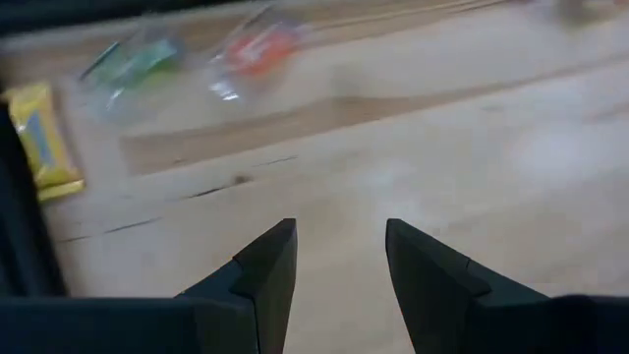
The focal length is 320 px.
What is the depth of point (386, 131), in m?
0.229
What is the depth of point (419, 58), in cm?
23.2
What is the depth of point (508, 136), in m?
0.250
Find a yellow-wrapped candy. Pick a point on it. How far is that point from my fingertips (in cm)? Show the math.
Where the fingertips would meet: at (346, 235), depth ≈ 11.0 cm
Yellow-wrapped candy: at (57, 177), depth ≈ 18.5 cm
Forward = object depth − fingertip depth = 18.5 − 11.0 = 7.5 cm
Right of the fingertips ≈ -16.2 cm
Down from the fingertips ≈ -2.0 cm
Distance = √(forward² + right² + down²) = √(7.5² + (-16.2)² + (-2.0)²) = 18.0 cm
